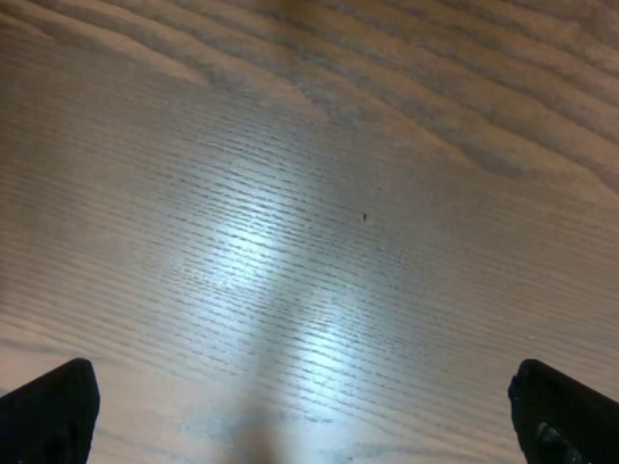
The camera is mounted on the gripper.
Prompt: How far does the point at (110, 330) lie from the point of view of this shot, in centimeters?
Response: 26.1 centimeters

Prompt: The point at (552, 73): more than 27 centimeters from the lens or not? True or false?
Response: false

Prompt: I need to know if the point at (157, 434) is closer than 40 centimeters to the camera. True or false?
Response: true

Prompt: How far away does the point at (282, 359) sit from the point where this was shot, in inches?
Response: 10.3 inches

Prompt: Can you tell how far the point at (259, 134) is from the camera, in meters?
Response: 0.212 meters

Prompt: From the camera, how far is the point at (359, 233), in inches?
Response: 9.0 inches

